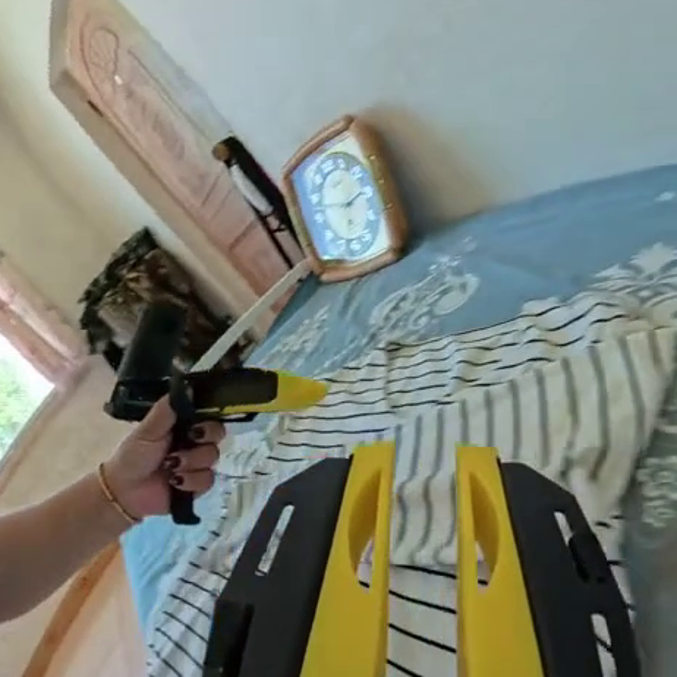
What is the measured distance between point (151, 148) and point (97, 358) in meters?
1.726

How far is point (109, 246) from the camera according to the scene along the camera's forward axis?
3.084 meters

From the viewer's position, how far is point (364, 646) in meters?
0.055

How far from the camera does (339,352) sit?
84.3cm

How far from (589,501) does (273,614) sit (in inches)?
10.25

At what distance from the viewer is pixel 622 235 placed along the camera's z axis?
1.686 ft

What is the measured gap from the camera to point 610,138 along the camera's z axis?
2.159 ft

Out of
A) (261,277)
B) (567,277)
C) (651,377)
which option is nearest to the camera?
(651,377)

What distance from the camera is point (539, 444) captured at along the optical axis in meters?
0.311

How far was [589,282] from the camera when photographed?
1.560ft

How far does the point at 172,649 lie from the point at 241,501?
23.7 cm

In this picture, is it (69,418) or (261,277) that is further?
(69,418)

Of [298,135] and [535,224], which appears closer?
[535,224]

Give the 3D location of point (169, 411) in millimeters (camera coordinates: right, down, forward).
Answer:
(-122, 46, 284)

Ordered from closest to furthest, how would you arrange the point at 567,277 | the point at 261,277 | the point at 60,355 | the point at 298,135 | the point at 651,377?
1. the point at 651,377
2. the point at 567,277
3. the point at 298,135
4. the point at 261,277
5. the point at 60,355

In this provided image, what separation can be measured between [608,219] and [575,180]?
24.9 centimetres

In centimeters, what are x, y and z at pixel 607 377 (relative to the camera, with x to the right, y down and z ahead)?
(23.6, 2.3, 31.5)

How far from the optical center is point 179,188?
220.1cm

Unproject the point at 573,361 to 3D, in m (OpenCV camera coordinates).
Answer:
(0.230, 0.012, 0.366)

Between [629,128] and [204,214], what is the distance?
6.697ft

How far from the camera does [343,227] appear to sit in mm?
1247

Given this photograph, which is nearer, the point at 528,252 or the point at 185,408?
the point at 185,408

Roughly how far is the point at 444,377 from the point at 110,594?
3.417 meters
